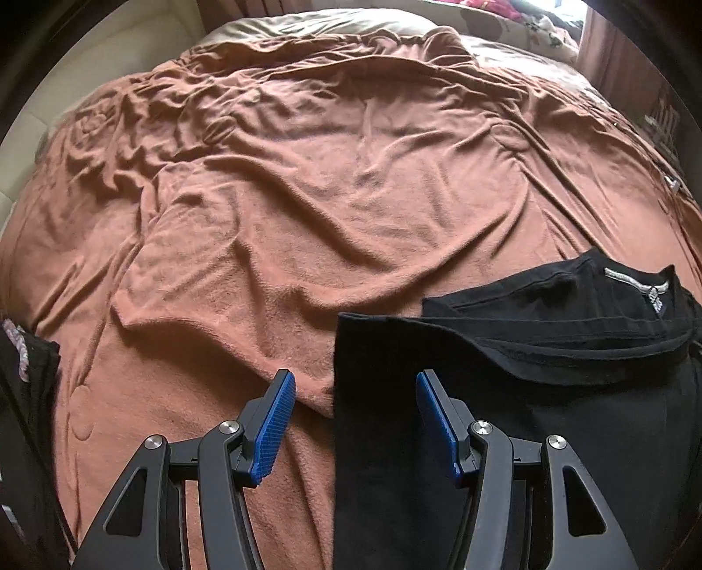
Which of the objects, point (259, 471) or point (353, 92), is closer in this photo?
point (259, 471)

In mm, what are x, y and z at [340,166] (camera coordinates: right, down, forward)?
(-11, -127, 227)

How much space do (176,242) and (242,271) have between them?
9.0 centimetres

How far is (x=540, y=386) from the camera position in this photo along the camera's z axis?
0.12m

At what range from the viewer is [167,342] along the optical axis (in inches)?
5.89

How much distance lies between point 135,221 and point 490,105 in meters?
0.48

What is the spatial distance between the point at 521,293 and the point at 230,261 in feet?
0.68

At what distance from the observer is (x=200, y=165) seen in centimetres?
26.0

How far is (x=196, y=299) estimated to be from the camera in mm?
170

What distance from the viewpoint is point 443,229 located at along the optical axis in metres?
0.19

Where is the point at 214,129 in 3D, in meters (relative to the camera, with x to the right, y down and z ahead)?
(-0.187, -0.238, 0.274)

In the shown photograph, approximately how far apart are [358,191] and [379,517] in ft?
0.74

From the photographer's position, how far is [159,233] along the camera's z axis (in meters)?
0.21

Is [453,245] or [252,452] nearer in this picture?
[252,452]

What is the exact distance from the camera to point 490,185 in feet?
0.70

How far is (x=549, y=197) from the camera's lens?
0.683 feet

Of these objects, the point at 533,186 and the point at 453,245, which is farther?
the point at 533,186
